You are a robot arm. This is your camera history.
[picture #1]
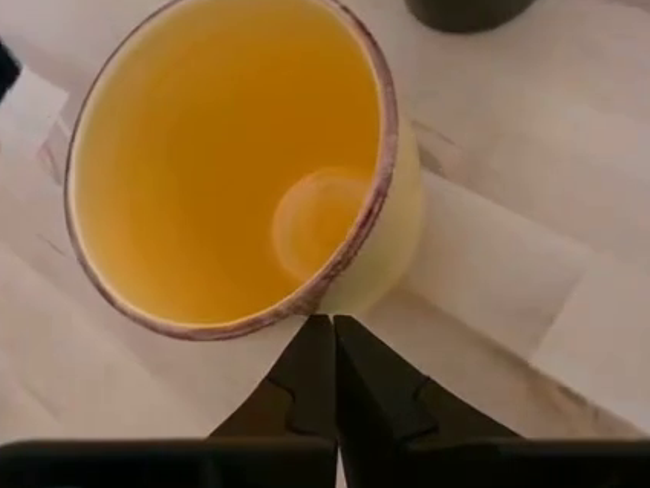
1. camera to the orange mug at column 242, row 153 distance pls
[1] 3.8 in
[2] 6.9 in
2
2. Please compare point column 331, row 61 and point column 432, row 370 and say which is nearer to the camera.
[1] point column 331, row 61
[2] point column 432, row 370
1
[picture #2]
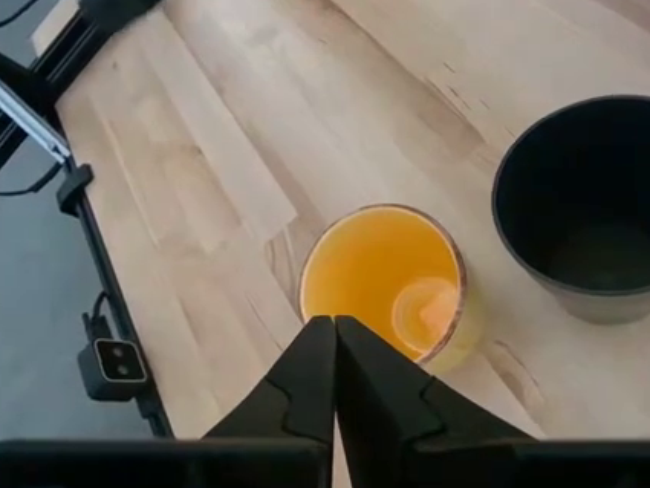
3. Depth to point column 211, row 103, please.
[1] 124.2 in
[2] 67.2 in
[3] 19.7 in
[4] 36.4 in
3
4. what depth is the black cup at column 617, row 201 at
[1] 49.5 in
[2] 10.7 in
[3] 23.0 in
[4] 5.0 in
2
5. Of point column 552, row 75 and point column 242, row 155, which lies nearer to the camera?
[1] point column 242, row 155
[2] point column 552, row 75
2
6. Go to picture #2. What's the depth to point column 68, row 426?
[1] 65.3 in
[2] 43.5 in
1
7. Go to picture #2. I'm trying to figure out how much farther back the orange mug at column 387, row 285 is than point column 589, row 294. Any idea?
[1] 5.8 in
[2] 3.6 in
1
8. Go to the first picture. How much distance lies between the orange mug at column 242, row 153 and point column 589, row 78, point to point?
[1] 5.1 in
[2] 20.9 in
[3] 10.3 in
1
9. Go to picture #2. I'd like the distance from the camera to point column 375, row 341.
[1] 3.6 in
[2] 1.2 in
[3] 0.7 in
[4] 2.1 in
1
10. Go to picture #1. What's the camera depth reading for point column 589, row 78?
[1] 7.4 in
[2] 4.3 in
1
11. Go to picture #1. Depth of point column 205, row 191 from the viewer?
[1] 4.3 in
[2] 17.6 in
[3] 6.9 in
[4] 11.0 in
3
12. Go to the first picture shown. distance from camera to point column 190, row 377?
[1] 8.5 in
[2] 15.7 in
1
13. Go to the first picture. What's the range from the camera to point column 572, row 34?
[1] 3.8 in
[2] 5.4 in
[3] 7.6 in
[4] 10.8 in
3
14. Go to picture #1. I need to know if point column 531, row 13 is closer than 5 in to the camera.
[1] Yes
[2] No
2
